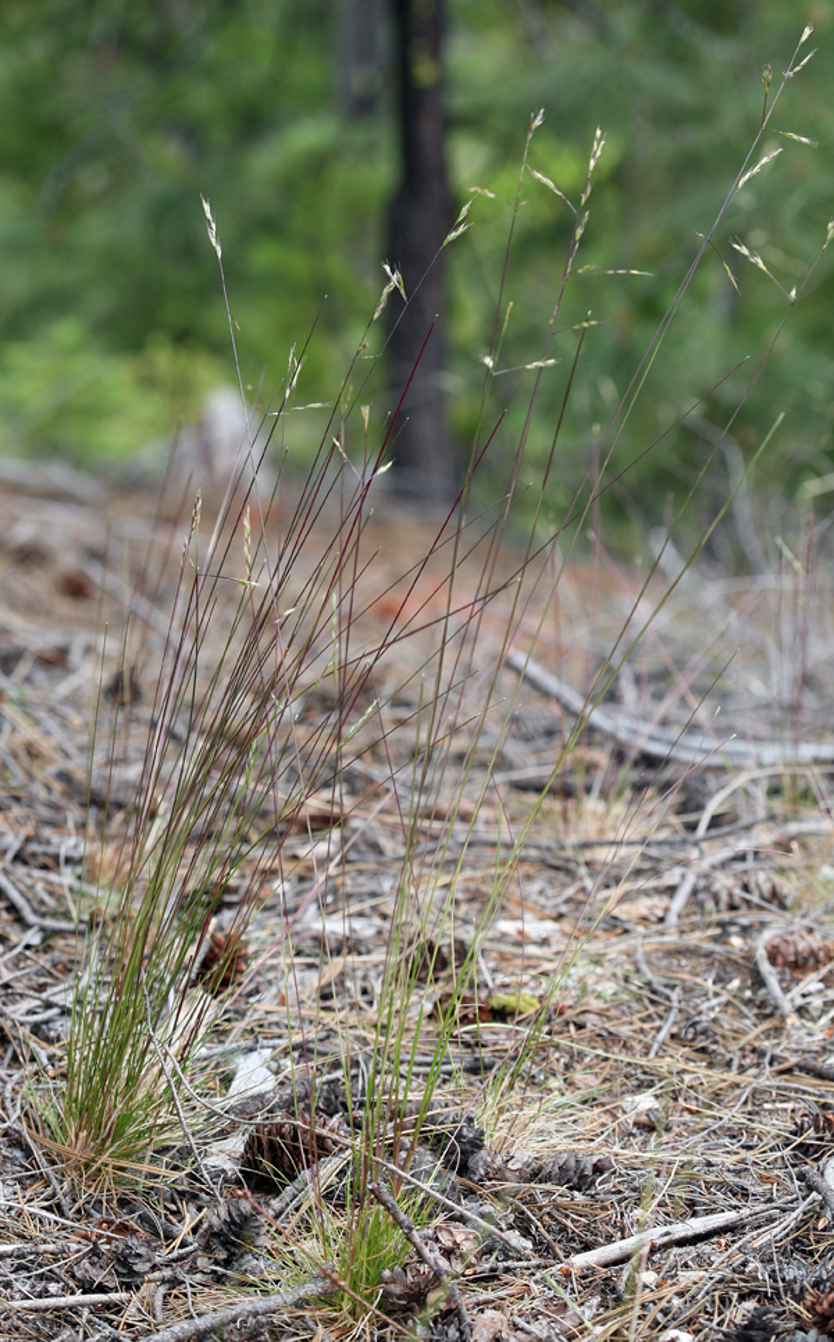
Looking at the spot at (280,1022) and the spot at (49,1146), what sits nearer the lens is the spot at (49,1146).
Looking at the spot at (723,1022) and the bare stick at (665,1237), what sits nearer the lens is the bare stick at (665,1237).
By my estimate, the spot at (791,1135) is 74 centimeters from the camera.
